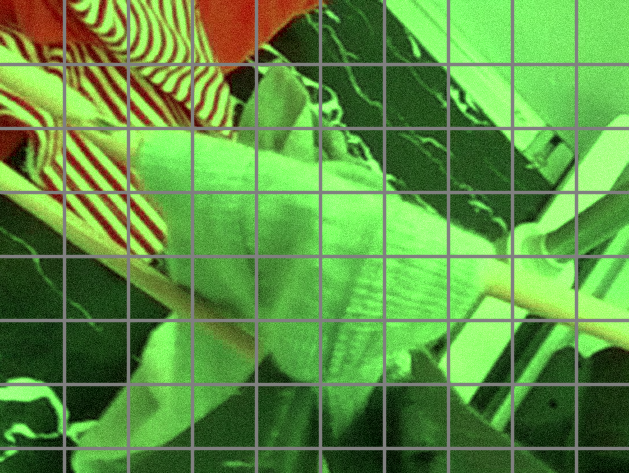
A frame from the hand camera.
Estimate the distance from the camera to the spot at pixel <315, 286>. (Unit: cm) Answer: 12.0 cm
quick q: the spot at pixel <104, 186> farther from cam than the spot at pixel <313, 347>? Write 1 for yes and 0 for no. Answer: 1
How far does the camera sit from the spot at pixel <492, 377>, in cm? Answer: 58.5 cm
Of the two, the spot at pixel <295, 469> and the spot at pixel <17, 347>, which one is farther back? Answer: the spot at pixel <17, 347>
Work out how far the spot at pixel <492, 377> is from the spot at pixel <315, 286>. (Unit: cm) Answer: 48.8 cm
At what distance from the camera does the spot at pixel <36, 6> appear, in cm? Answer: 45.2 cm
